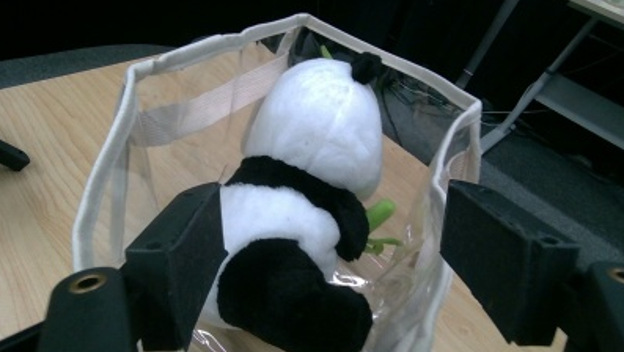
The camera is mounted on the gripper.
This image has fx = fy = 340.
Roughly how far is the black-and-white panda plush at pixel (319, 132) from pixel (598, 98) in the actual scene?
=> My estimate is 191.1 cm.
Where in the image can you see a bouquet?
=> I'd need a view that shows the bouquet, and this one doesn't.
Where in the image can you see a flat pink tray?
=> No flat pink tray in view, so I can't say.
